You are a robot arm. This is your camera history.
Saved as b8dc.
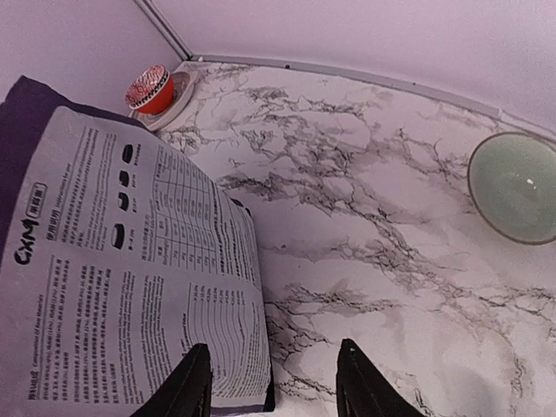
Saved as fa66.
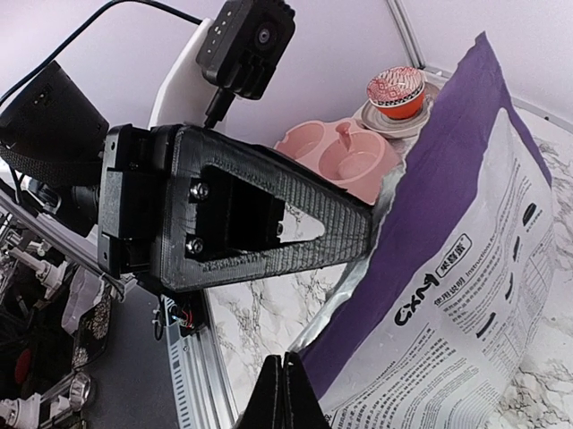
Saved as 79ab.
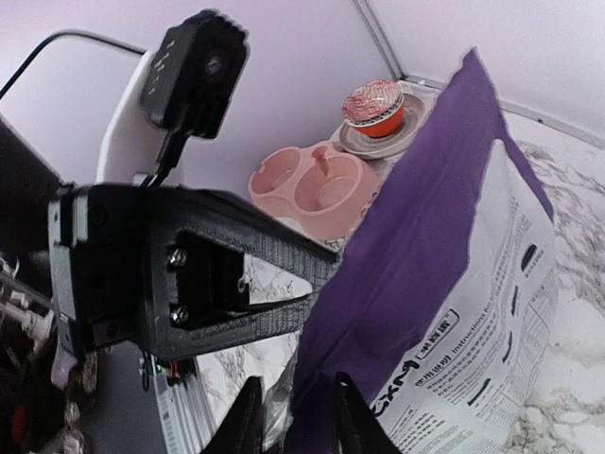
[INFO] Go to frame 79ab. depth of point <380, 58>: 710 millimetres.
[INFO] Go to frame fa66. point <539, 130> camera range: 384 millimetres.
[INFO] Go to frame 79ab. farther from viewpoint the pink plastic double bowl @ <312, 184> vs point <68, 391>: Point <68, 391>.
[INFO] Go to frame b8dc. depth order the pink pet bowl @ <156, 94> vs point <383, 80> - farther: The pink pet bowl @ <156, 94>.
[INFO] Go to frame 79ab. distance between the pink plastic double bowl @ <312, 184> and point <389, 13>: 424 millimetres.
